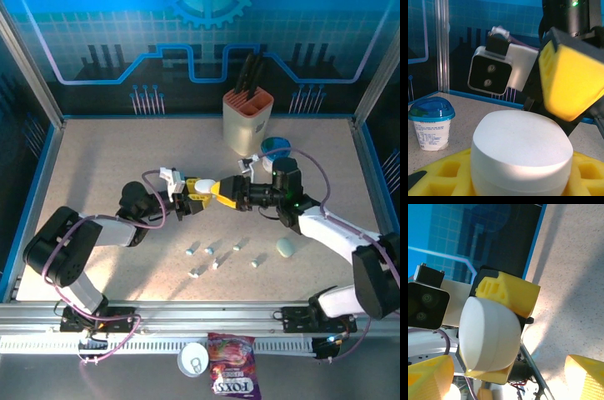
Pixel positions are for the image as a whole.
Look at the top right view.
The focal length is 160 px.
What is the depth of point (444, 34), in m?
0.708
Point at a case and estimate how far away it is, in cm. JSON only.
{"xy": [522, 149], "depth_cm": 5.3}
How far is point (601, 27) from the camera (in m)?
0.201
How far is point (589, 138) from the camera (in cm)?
52.9
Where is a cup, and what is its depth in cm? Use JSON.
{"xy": [431, 122], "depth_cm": 34.5}
